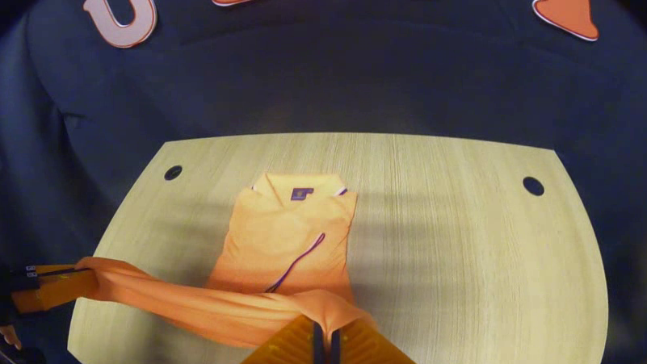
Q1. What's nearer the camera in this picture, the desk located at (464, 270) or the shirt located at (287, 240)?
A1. desk

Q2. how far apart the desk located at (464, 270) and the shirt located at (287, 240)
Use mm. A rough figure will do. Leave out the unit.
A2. 279

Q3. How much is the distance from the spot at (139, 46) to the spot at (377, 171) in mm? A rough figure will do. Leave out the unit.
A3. 634

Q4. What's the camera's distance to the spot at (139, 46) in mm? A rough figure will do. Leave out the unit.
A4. 403

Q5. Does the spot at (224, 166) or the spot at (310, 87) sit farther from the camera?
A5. spot at (224, 166)

